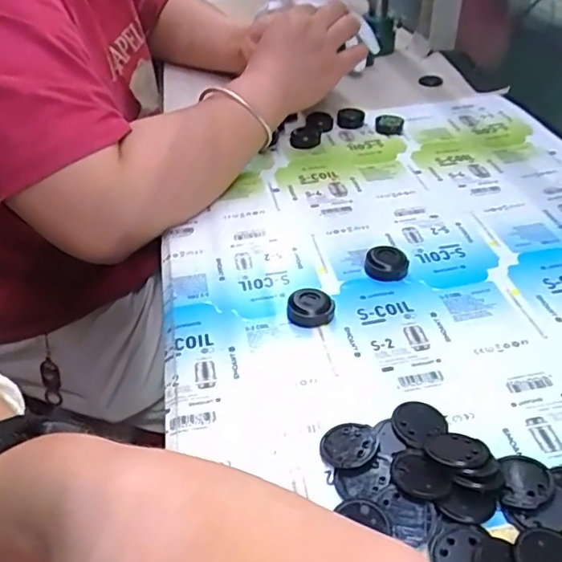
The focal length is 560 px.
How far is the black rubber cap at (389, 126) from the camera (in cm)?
58.2
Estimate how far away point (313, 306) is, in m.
0.364
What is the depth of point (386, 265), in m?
0.396
